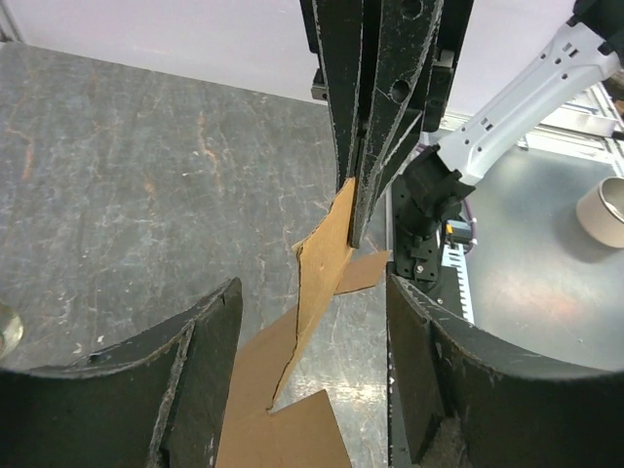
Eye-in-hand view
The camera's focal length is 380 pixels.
depth to the spot at (161, 307)	0.479 m
real distance the spot at (7, 204) to the spot at (204, 334)	0.577 m
camera-to-spot at (396, 214) distance	0.609 m
the spot at (510, 93) camera range	0.434 m
less depth (the spot at (322, 207) vs the spot at (204, 334))	the spot at (204, 334)
camera depth of the spot at (237, 303)	0.136 m
